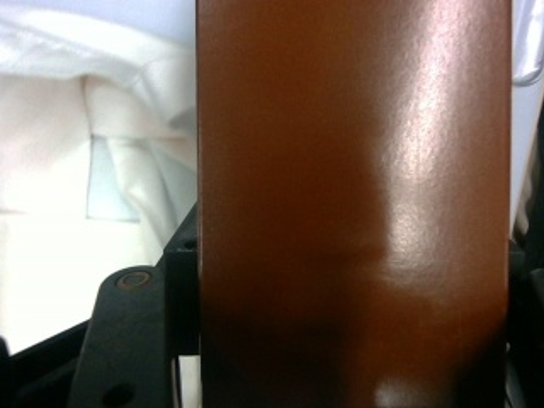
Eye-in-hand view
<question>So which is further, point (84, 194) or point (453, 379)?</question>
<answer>point (84, 194)</answer>
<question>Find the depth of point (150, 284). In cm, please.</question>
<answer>approximately 7.4 centimetres</answer>
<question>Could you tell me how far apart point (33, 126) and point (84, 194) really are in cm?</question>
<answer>approximately 5.7 centimetres</answer>
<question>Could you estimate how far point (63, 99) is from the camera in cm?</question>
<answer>approximately 25.9 centimetres</answer>
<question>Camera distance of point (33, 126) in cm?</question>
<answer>approximately 25.8 centimetres</answer>
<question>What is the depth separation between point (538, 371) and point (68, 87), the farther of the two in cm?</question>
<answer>approximately 19.5 centimetres</answer>
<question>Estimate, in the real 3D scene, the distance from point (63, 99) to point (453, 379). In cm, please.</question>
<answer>approximately 28.0 centimetres</answer>
